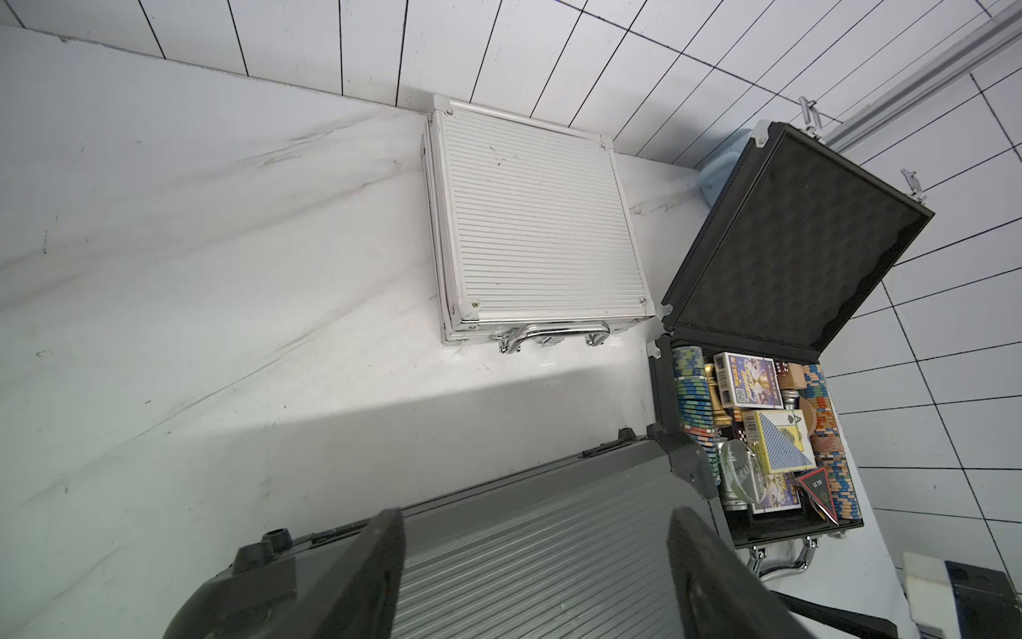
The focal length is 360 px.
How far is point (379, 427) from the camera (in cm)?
28.1
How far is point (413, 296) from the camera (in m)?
0.324
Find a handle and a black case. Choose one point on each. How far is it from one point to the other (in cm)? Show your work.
Handle: at (594, 329), depth: about 34.4 cm
Black case: at (807, 231), depth: about 37.9 cm
Gap in the image plane: about 25.1 cm
Depth gap = 37.9 - 34.4 = 3.5 cm
Total distance = sqrt(gap in the image plane^2 + depth gap^2) = sqrt(25.1^2 + 3.5^2) = 25.3 cm
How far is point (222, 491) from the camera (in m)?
0.231
